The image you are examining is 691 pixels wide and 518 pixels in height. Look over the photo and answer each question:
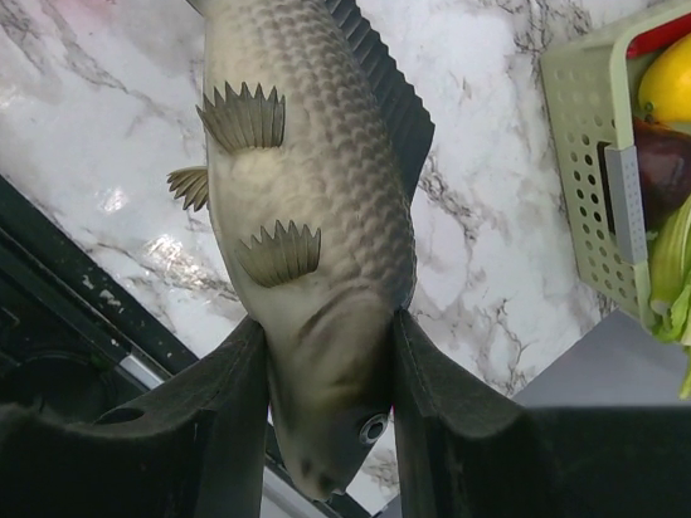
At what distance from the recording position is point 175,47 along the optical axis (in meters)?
0.277

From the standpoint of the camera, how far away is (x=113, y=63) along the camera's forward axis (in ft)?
0.889

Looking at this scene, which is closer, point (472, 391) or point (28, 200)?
point (472, 391)

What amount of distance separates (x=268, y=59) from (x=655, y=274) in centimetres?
31.6

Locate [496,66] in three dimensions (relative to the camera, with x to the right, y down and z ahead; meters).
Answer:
(0.104, -0.133, 0.334)

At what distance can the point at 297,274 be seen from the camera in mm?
118

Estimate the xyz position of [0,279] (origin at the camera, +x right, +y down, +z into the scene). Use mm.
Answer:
(-199, 12, 286)

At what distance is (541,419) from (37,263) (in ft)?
1.067

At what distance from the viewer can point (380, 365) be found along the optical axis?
0.125 metres

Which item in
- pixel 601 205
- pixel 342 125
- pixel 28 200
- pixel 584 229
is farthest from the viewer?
pixel 584 229

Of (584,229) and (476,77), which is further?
(584,229)

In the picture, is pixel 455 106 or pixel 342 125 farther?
pixel 455 106

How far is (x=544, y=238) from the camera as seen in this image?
0.390 meters

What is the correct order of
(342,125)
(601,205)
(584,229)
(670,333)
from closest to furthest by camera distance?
(342,125), (670,333), (601,205), (584,229)

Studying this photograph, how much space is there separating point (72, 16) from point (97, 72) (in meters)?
0.029

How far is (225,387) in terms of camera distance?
88 mm

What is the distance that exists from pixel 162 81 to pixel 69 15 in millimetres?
54

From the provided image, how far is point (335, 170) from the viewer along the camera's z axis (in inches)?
4.73

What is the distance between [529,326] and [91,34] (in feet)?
1.225

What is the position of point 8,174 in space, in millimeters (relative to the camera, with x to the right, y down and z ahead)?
(-187, -47, 274)

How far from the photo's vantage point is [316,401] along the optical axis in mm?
120

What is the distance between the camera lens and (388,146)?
136 mm

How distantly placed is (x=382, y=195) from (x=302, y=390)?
0.052 m
